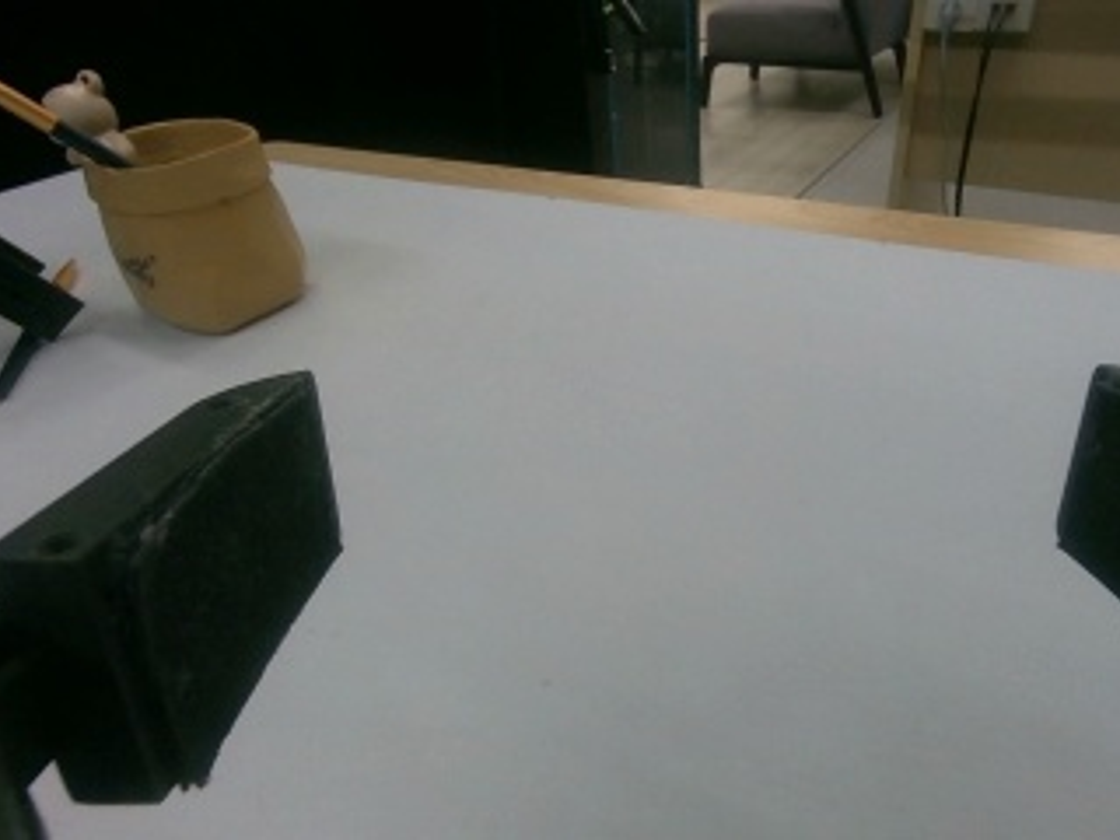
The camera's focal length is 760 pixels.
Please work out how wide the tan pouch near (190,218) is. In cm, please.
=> Around 7.2 centimeters.
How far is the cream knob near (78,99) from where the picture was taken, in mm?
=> Around 310 millimeters.
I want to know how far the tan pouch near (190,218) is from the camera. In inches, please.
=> Around 12.4 inches.
